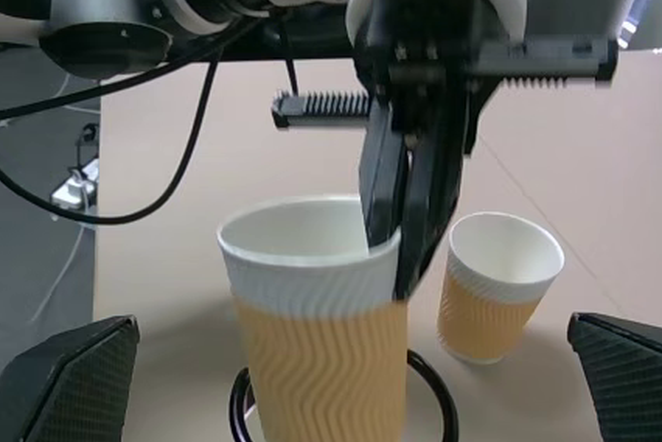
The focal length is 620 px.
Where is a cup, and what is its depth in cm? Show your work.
Location: (504, 259)
Endpoints: (447, 347), (524, 219)
Apparent size = √((524 - 447)² + (347 - 219)²) = 149 px
True size ≈ 10.0 cm
Depth = focal length × true size / apparent size = 620 × 10.0 / 149 = 41.6 cm
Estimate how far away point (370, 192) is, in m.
0.205
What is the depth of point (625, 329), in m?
0.089
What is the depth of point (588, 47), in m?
0.185
